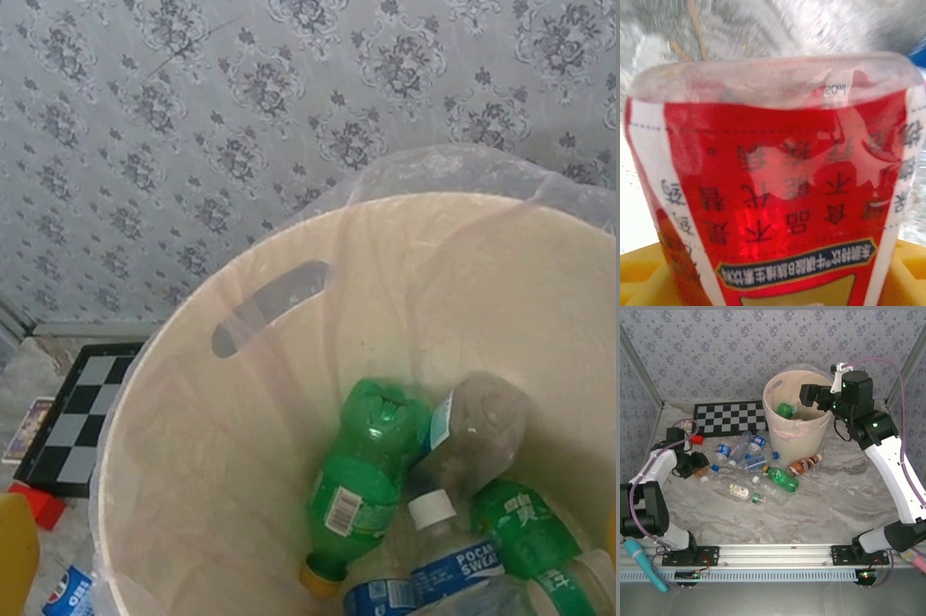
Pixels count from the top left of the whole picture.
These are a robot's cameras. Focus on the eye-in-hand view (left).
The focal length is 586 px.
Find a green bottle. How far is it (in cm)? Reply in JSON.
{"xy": [359, 483], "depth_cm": 39.5}
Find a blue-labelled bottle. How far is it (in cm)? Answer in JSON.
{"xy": [427, 583], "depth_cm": 38.7}
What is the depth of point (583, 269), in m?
0.29
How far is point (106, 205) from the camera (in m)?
0.65
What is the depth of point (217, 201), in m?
0.60
